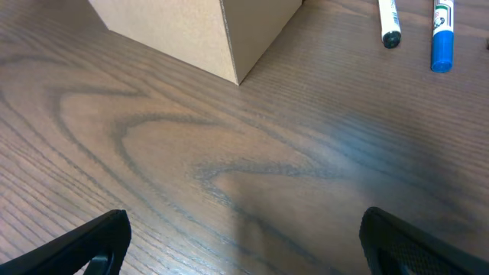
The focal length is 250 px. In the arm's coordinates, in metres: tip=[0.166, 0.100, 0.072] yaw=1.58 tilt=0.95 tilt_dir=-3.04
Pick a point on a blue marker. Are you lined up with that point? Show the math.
Blue marker: at (442, 50)
Spot straight below the gripper: (257, 249)
Offset right in the image ≈ 0.166 m
Offset up in the image ≈ 0.157 m
Image right, in the arm's axes = (cos(yaw), sin(yaw)) = (cos(1.58), sin(1.58)) = (-0.009, 1.000)
Image up, in the arm's axes = (-sin(yaw), cos(yaw)) = (-1.000, -0.009)
Move = offset right × image right + offset up × image up = 0.166 × (-0.009, 1.000) + 0.157 × (-1.000, -0.009) = (-0.158, 0.165) m
New position = tip + move = (0.166, 0.100) + (-0.158, 0.165) = (0.008, 0.265) m
Distance to move = √((-0.158)² + 0.165²) = 0.228 m
Lined up (within 0.02 m)? 0.228 ≥ 0.02, so no
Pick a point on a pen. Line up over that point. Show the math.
Pen: at (390, 19)
Spot straight below the gripper: (257, 249)
Offset right in the image ≈ 0.134 m
Offset up in the image ≈ 0.199 m
Image right, in the arm's axes = (cos(yaw), sin(yaw)) = (cos(1.58), sin(1.58)) = (-0.009, 1.000)
Image up, in the arm's axes = (-sin(yaw), cos(yaw)) = (-1.000, -0.009)
Move = offset right × image right + offset up × image up = 0.134 × (-0.009, 1.000) + 0.199 × (-1.000, -0.009) = (-0.200, 0.132) m
New position = tip + move = (0.166, 0.100) + (-0.200, 0.132) = (-0.034, 0.232) m
Distance to move = √((-0.200)² + 0.132²) = 0.240 m
Already lined up (within 0.02 m)? 0.240 ≥ 0.02, so no
